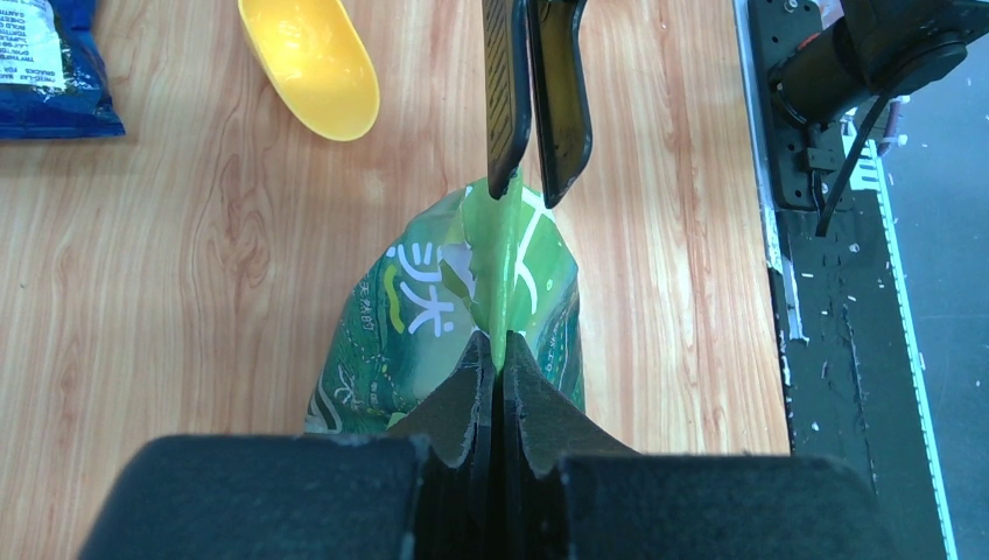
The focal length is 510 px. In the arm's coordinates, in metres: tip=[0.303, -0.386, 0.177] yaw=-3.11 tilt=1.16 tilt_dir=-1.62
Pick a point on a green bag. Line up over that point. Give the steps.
Green bag: at (475, 271)
Spot straight below the gripper: (446, 381)
Error right in the image ~ -0.007 m (as if seen from straight overhead; perspective puts the point's pixel right of the landing spot)
Error up in the image ~ 0.020 m
Image right, in the arm's axes = (cos(yaw), sin(yaw)) = (cos(-3.11), sin(-3.11)) = (-1.000, -0.032)
Image up, in the arm's axes = (-sin(yaw), cos(yaw)) = (0.032, -1.000)
Move = error right * image right + error up * image up = -0.007 * (-1.000, -0.032) + 0.020 * (0.032, -1.000) = (0.008, -0.020) m
New position = tip + move = (0.303, -0.386) + (0.008, -0.020) = (0.311, -0.406) m
Length of the move = sqrt(0.008**2 + (-0.020)**2) = 0.022 m
Lined up before moving (within 0.02 m)? 0.022 >= 0.02, so no
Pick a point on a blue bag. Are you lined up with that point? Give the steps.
Blue bag: at (56, 104)
Spot straight below the gripper: (446, 381)
Error right in the image ~ -0.199 m
Error up in the image ~ 0.121 m
Image right, in the arm's axes = (cos(yaw), sin(yaw)) = (cos(-3.11), sin(-3.11)) = (-1.000, -0.032)
Image up, in the arm's axes = (-sin(yaw), cos(yaw)) = (0.032, -1.000)
Move = error right * image right + error up * image up = -0.199 * (-1.000, -0.032) + 0.121 * (0.032, -1.000) = (0.203, -0.115) m
New position = tip + move = (0.303, -0.386) + (0.203, -0.115) = (0.506, -0.501) m
Length of the move = sqrt(0.203**2 + (-0.115)**2) = 0.233 m
Lined up (within 0.02 m)? 0.233 >= 0.02, so no
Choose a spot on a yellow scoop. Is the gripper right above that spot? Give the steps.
Yellow scoop: at (303, 37)
Spot straight below the gripper: (446, 381)
Error right in the image ~ -0.101 m
Error up in the image ~ 0.205 m
Image right, in the arm's axes = (cos(yaw), sin(yaw)) = (cos(-3.11), sin(-3.11)) = (-1.000, -0.032)
Image up, in the arm's axes = (-sin(yaw), cos(yaw)) = (0.032, -1.000)
Move = error right * image right + error up * image up = -0.101 * (-1.000, -0.032) + 0.205 * (0.032, -1.000) = (0.108, -0.202) m
New position = tip + move = (0.303, -0.386) + (0.108, -0.202) = (0.411, -0.588) m
Length of the move = sqrt(0.108**2 + (-0.202)**2) = 0.229 m
Lined up (within 0.02 m)? 0.229 >= 0.02, so no
